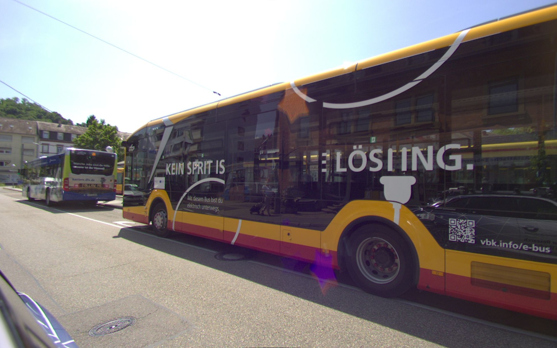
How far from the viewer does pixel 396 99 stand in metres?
3.79

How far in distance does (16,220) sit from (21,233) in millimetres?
3542

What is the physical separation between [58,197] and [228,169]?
45.7ft

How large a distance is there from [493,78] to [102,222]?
37.5ft

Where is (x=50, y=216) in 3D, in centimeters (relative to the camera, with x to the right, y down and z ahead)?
(-913, 174, 1184)

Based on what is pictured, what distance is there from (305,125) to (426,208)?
2631 millimetres

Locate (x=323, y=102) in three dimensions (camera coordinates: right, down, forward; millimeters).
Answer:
(766, -1066, 4485)

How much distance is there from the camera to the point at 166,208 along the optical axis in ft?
25.4

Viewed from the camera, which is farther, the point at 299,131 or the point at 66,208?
the point at 66,208

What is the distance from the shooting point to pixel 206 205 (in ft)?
20.7

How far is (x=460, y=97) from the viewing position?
3.35m

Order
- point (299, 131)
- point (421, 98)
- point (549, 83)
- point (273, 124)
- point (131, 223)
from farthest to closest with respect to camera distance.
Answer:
1. point (131, 223)
2. point (299, 131)
3. point (273, 124)
4. point (421, 98)
5. point (549, 83)

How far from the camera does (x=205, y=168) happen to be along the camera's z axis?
6.36m

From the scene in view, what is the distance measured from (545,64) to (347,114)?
2.17 m

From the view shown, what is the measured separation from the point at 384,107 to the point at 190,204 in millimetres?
4698

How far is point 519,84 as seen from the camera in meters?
3.03

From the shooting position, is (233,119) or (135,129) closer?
(233,119)

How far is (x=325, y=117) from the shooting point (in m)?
4.38

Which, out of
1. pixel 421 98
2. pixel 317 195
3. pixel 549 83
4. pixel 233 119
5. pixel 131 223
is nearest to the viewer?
pixel 549 83

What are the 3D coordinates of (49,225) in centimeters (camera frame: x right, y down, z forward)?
(-741, 168, 956)

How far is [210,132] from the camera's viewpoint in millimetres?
6445

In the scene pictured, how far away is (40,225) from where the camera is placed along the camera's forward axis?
9547 mm

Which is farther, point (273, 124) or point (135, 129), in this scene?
point (135, 129)
